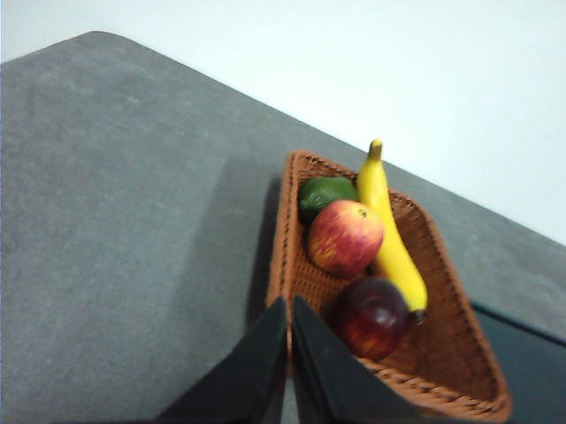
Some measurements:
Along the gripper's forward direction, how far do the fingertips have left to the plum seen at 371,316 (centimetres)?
about 14.7 centimetres
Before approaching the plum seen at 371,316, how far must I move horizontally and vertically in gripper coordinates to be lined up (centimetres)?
6.0 centimetres right, 10.6 centimetres down
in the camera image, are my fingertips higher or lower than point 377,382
higher
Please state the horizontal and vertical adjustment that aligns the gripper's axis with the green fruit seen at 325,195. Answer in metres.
0.036 metres right, 0.060 metres down
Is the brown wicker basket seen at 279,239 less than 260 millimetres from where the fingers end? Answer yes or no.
yes
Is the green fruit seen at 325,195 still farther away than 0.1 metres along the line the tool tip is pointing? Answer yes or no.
yes
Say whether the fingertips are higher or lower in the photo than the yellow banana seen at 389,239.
lower
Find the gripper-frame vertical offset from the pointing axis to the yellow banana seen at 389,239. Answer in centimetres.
10.3 centimetres down
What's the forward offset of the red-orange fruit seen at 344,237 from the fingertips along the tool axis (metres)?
about 0.226 metres
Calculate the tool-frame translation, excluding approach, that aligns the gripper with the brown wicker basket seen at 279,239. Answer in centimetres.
1.0 centimetres left, 6.1 centimetres down
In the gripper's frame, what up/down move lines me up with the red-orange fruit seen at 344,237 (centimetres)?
7.7 centimetres down
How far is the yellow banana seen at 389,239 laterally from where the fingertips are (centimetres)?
10.3 centimetres right
